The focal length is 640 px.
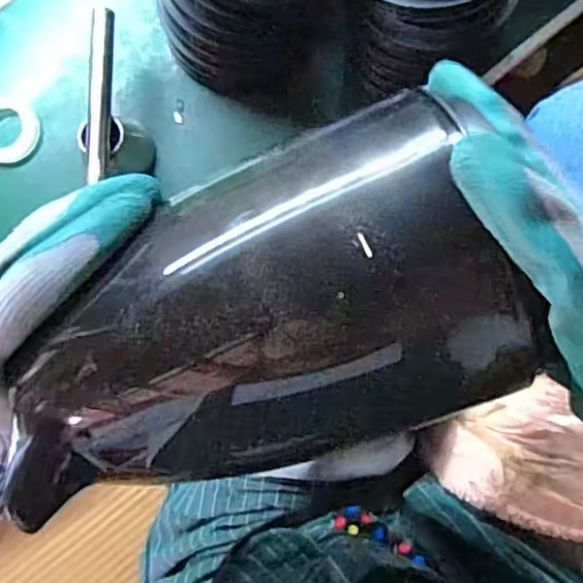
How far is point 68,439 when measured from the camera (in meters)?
0.241

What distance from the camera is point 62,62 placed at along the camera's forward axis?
0.549m

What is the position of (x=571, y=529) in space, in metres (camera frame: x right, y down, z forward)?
(0.176, 0.148, 0.427)

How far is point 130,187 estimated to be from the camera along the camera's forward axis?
250mm

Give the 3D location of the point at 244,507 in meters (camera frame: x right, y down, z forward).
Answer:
(-0.033, 0.145, 0.455)

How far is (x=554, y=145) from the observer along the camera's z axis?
1.360 feet

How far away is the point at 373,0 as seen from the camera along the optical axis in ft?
1.434

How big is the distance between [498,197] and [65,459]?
17.8 centimetres

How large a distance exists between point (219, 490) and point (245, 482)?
23 millimetres

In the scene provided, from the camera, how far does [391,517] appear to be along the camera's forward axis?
1.602 ft

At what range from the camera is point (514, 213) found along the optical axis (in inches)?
7.38

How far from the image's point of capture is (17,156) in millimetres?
546

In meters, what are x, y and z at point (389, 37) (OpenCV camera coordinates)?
(0.073, -0.193, 0.465)

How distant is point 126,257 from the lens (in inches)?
9.36
